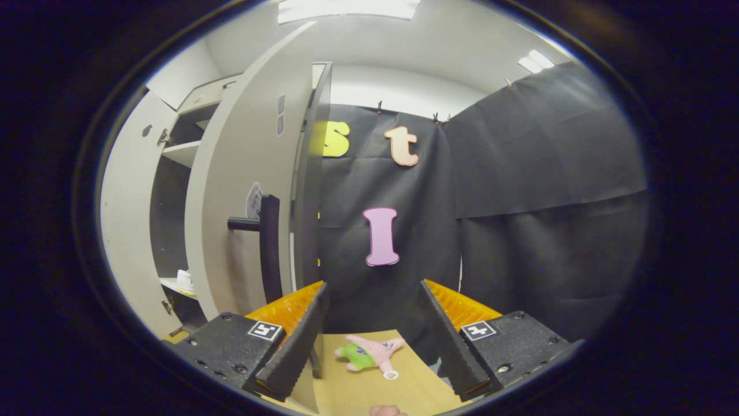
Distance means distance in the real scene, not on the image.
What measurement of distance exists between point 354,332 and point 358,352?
356 millimetres

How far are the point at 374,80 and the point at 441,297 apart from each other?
160.0 cm

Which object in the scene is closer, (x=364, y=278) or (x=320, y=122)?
(x=320, y=122)

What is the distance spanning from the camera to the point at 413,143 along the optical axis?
1014 mm

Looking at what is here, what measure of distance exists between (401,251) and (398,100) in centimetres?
114.0

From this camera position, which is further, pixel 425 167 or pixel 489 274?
pixel 425 167

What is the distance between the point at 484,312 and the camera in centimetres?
7.7

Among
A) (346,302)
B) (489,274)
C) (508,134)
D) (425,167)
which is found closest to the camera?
(508,134)

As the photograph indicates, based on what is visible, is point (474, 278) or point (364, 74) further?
point (364, 74)

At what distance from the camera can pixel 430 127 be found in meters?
1.063

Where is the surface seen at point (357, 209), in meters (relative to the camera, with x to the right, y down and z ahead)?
(-0.067, -0.017, 0.880)

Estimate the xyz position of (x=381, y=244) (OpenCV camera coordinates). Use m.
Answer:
(0.048, 0.171, 0.853)

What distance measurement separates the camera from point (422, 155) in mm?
992

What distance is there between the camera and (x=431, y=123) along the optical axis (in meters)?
1.074

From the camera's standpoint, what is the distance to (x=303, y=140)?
1.108 ft

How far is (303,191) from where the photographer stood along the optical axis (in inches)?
13.20

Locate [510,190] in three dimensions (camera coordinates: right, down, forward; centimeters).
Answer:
(58.5, -10.6, 61.1)

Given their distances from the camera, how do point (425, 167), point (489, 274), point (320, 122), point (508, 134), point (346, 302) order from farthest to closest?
point (425, 167) → point (346, 302) → point (489, 274) → point (508, 134) → point (320, 122)

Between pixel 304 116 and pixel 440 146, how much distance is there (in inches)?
36.62

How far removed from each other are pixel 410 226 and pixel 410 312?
1.741ft

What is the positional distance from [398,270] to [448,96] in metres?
1.572

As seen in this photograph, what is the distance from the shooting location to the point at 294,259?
0.321 meters

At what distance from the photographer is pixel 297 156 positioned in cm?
33.8
